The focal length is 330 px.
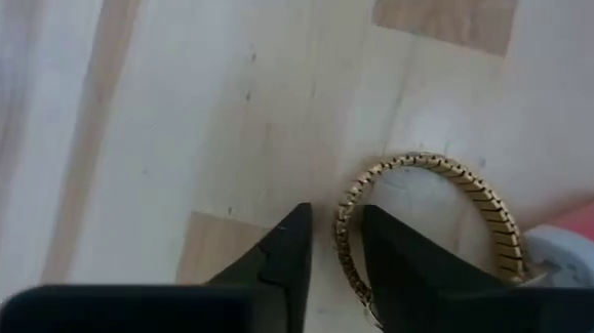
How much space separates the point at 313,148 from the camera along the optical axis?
0.109m

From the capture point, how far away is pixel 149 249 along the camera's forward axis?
111 millimetres

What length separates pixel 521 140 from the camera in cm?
10.8

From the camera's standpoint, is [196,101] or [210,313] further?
[196,101]

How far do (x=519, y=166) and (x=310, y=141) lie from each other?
70 mm

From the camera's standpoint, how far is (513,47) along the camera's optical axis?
0.107 m

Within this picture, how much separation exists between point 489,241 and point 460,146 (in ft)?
0.108

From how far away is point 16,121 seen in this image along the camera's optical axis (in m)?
0.110

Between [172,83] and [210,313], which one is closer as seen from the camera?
[210,313]

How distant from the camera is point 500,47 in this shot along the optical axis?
107 mm

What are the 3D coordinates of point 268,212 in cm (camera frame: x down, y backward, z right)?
(1.5, -11.0, -0.9)

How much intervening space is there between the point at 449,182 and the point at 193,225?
0.281ft

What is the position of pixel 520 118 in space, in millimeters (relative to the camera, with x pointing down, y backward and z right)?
(-16, -108, 74)

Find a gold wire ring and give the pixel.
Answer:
(460, 180)

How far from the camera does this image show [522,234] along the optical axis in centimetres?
10.4

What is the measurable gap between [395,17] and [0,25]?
0.127 m

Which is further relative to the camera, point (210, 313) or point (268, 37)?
point (268, 37)

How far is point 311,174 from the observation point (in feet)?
0.359
